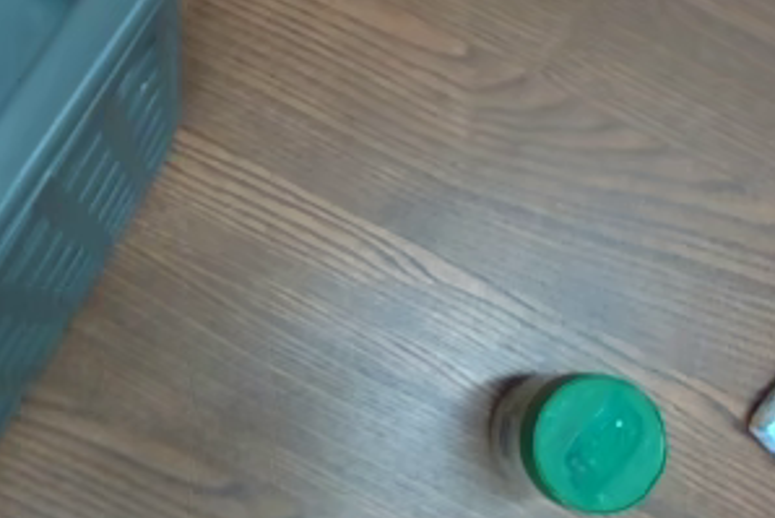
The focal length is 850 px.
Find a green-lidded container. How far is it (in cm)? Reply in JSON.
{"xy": [576, 422], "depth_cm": 39.5}
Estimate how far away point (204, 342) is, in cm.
46.9
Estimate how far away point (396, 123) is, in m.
0.491
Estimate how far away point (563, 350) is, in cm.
48.5
